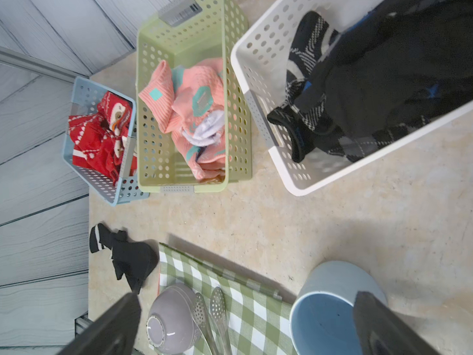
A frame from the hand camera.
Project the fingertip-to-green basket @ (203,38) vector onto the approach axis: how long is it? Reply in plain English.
425 mm along the approach axis.
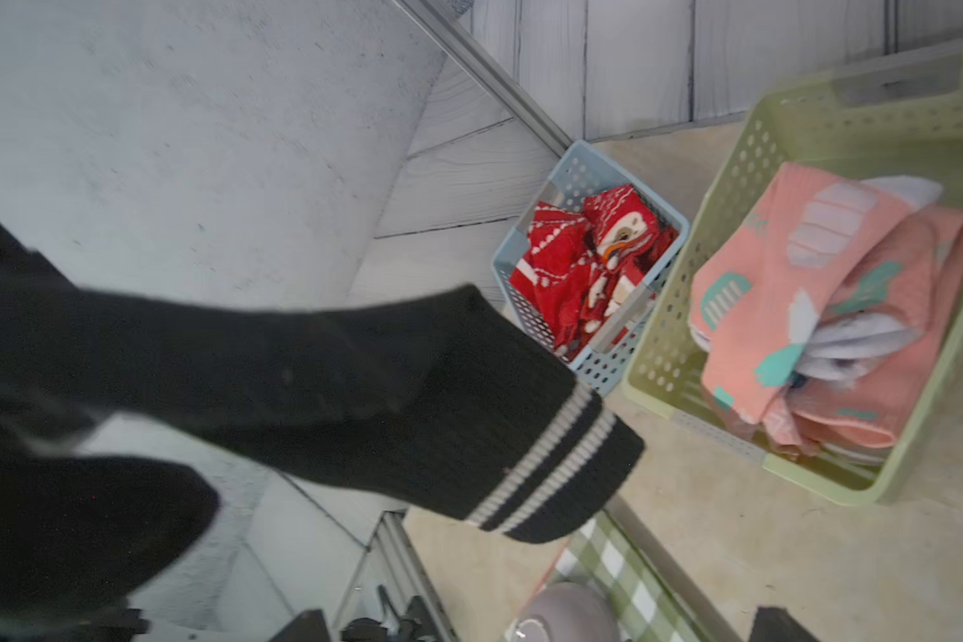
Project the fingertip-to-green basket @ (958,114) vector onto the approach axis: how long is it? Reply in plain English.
306 mm along the approach axis.
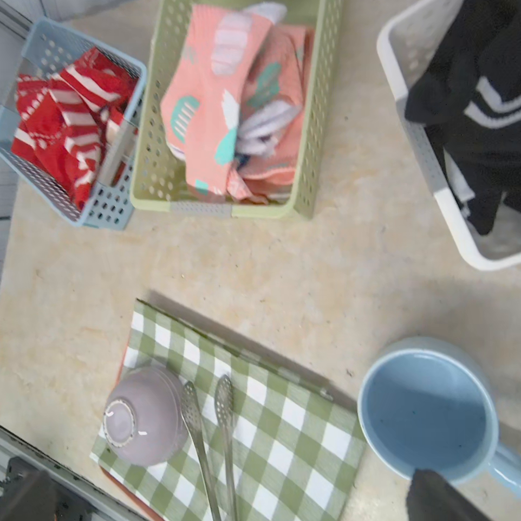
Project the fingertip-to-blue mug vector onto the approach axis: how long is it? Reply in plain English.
172 mm along the approach axis.
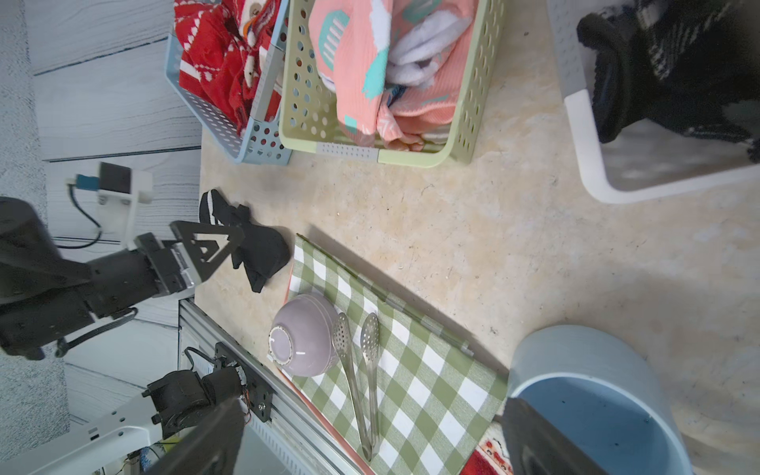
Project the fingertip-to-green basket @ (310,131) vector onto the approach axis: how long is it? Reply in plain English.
290 mm along the approach axis.
